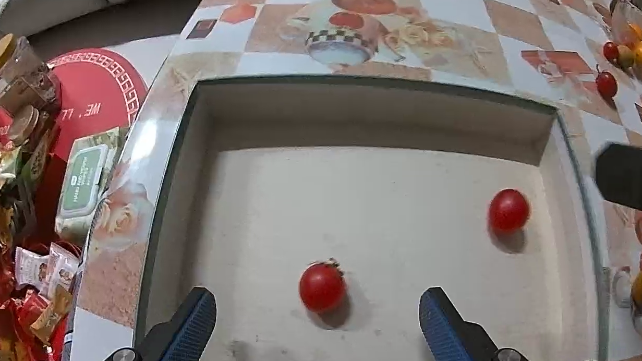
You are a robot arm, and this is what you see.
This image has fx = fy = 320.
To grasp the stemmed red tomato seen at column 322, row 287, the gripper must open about 2.0cm.
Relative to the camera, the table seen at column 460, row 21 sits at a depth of 21.9cm.
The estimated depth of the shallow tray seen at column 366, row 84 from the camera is 15.4cm.
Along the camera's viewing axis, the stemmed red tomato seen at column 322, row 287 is 12.8cm out.
